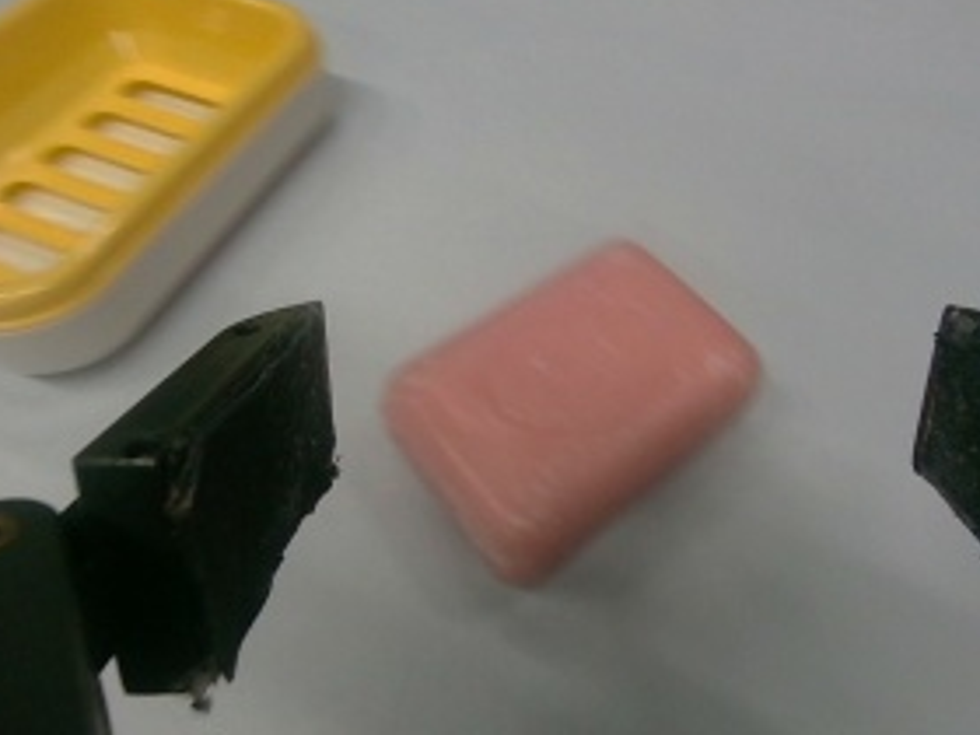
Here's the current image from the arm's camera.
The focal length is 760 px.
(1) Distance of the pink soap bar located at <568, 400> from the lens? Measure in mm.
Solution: 165 mm.
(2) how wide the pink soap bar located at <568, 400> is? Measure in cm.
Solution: Maybe 5.2 cm.
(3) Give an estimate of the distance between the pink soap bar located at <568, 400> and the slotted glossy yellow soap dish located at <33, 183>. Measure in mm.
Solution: Around 173 mm.
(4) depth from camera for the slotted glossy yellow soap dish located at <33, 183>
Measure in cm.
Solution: About 22.0 cm from the camera.
